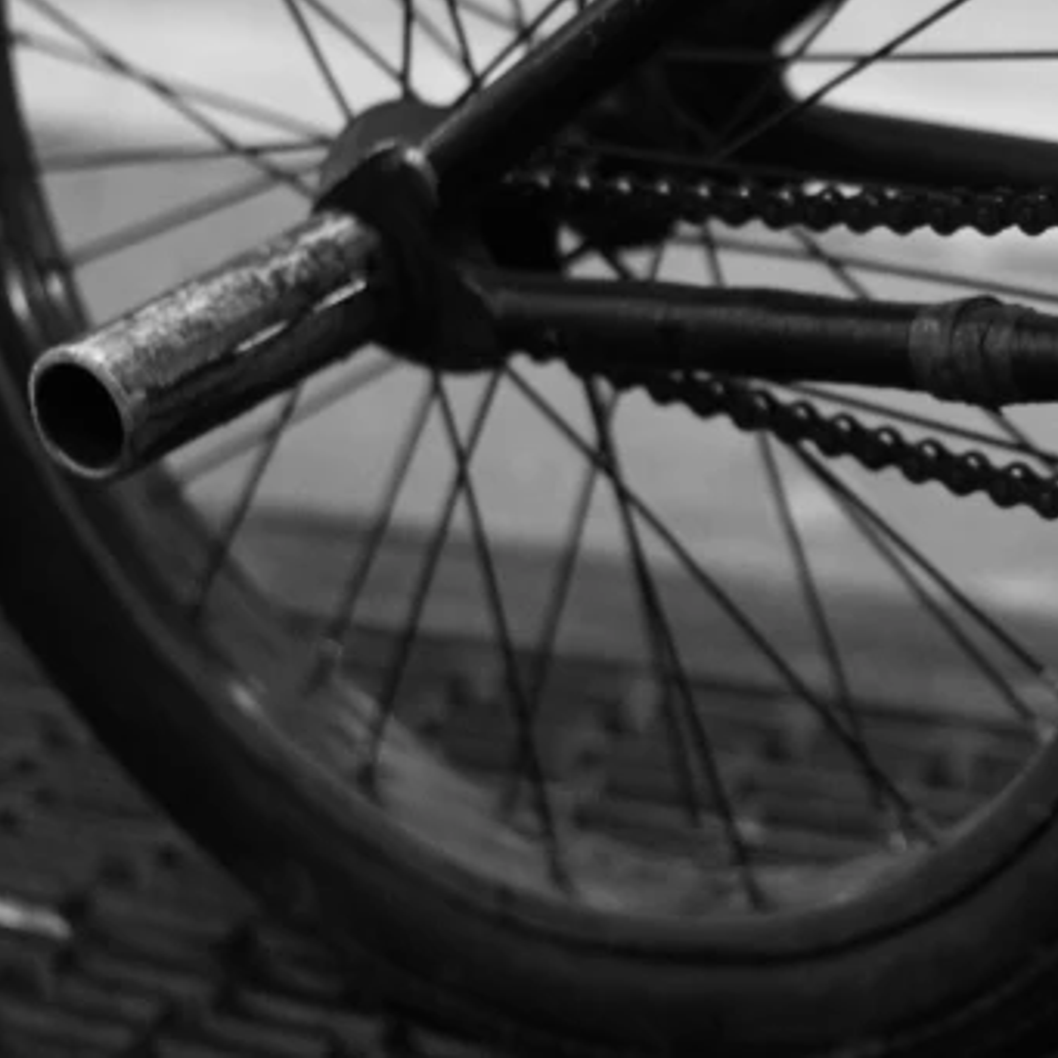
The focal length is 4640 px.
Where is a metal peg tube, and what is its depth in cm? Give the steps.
Pixel: (209, 349)
Opposite edges: (44, 439), (376, 259)
Apparent span = √((376 − 44)² + (439 − 259)²) = 378 px
True span ≈ 10.2 cm
Depth = focal length × true span ÷ apparent span = 4640 × 10.2 ÷ 378 = 125.2 cm
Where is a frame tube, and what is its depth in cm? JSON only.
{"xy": [975, 349], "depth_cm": 122.2}
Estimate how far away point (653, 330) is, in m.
1.272
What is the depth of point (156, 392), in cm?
123.3
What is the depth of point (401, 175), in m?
1.287
